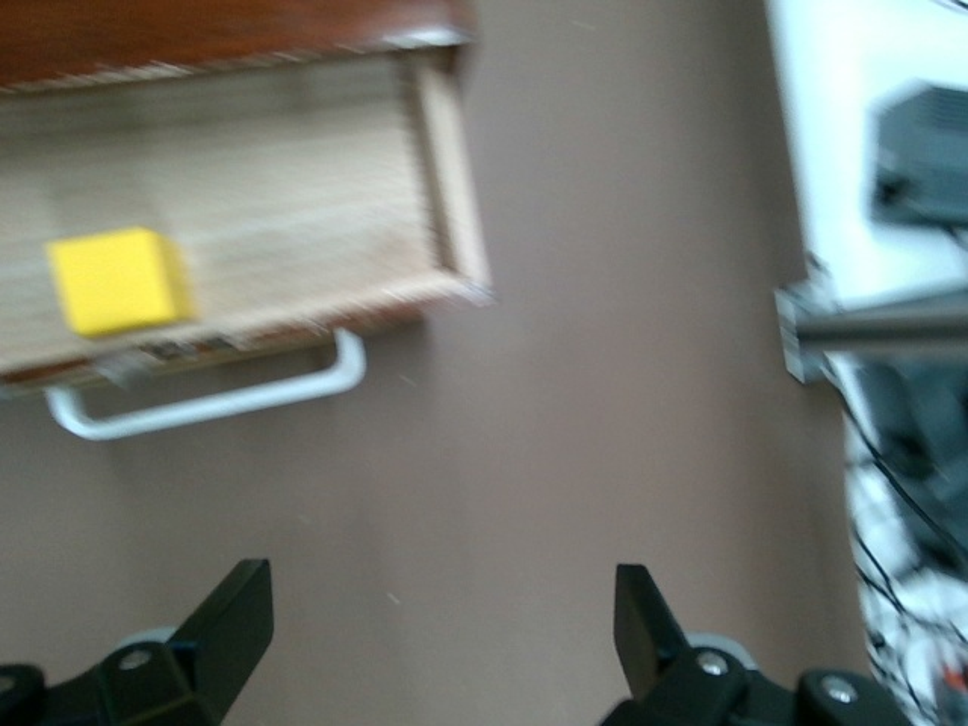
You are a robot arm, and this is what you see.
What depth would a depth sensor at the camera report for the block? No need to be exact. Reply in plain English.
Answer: That's 31 cm.
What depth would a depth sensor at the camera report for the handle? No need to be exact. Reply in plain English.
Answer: That's 35 cm.
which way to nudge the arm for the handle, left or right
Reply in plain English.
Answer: My answer: left.
